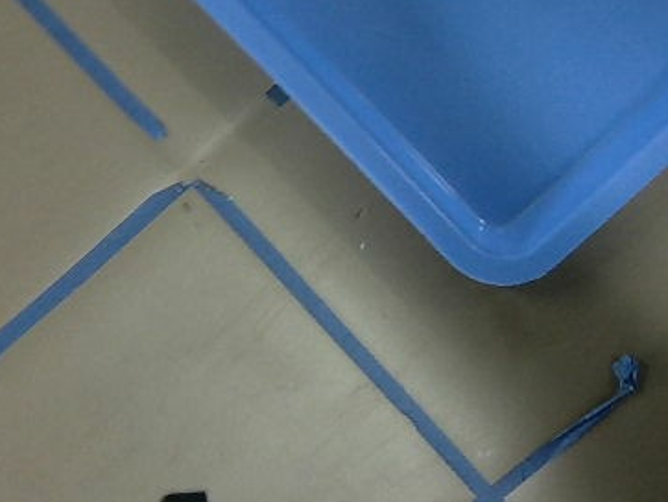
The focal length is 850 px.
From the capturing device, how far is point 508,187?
0.44 m

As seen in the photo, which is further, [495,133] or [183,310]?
[183,310]

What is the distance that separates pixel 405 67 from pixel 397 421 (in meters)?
0.19

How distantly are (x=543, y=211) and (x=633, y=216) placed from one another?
0.05m

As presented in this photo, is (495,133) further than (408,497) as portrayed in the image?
No

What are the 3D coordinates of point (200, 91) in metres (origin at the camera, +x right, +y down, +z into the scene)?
(-0.069, -0.083, 0.443)

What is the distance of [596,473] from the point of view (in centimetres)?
46.9

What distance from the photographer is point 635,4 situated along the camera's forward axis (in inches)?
16.36

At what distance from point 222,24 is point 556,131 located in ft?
0.58

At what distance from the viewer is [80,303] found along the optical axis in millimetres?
472

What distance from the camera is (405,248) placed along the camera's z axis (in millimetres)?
452

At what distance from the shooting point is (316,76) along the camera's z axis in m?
0.41

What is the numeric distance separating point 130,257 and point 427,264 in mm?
157

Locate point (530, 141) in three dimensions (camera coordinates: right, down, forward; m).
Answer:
(0.102, -0.057, 0.434)

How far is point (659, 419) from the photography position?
1.510 feet

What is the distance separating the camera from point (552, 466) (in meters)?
0.47

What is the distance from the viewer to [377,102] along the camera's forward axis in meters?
0.43

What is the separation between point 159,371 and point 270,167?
0.417ft

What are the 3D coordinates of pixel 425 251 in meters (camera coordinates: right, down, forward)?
(0.048, 0.000, 0.451)

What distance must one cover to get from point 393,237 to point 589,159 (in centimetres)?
11.0
